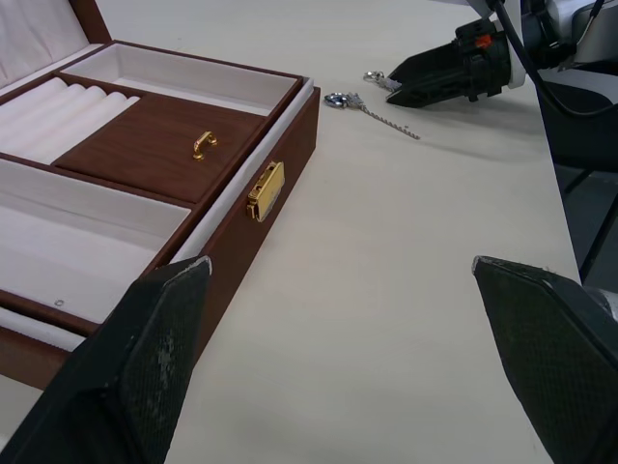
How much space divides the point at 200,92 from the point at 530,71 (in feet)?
0.878

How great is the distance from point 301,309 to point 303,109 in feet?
0.427

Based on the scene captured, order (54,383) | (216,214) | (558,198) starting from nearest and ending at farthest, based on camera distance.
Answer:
(54,383), (216,214), (558,198)

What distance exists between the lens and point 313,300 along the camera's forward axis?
204 mm

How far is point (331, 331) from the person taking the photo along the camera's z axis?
0.191m

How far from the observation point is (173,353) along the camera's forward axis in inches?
2.91

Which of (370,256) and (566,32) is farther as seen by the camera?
(566,32)

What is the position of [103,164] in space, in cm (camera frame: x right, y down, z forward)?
(-9.8, -3.2, 18.1)

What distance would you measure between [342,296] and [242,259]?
5.7 cm

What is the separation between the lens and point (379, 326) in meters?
0.194

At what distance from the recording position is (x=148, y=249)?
0.177m

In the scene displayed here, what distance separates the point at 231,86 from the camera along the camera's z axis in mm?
282

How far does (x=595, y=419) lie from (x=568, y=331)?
0.045 feet

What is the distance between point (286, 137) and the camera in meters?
0.225

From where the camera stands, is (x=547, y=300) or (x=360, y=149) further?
(x=360, y=149)

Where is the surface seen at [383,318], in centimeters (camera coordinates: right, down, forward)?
(3.9, 4.5, 19.7)

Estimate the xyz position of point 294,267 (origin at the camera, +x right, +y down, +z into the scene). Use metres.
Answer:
(-0.008, 0.021, 0.220)

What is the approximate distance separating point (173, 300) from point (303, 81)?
226 mm

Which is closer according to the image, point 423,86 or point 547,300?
point 547,300

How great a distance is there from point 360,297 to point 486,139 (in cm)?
20.8

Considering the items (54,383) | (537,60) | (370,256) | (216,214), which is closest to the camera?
(54,383)

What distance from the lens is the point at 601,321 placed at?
0.208 feet

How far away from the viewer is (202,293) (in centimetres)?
9.3
